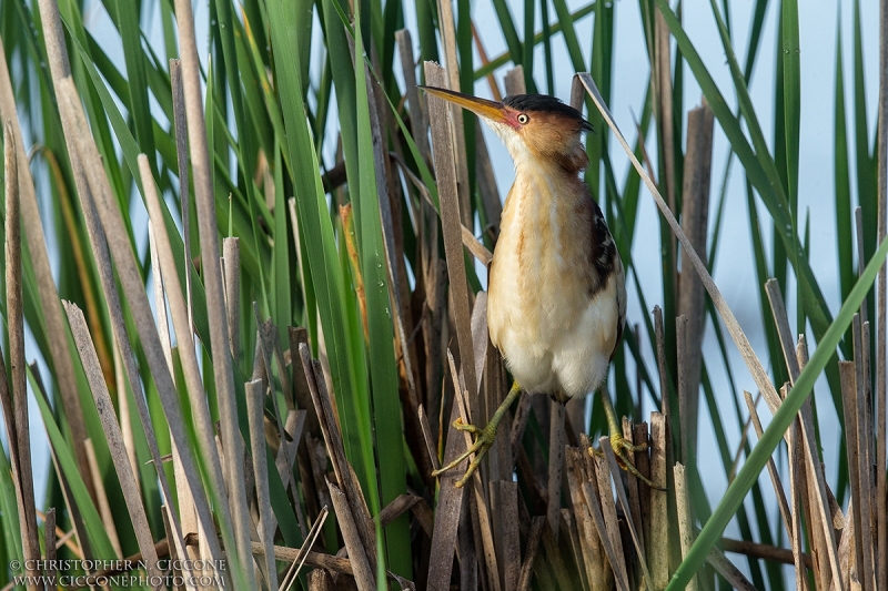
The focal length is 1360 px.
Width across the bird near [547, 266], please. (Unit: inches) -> 2.8 inches
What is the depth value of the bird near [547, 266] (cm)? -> 74.6 centimeters
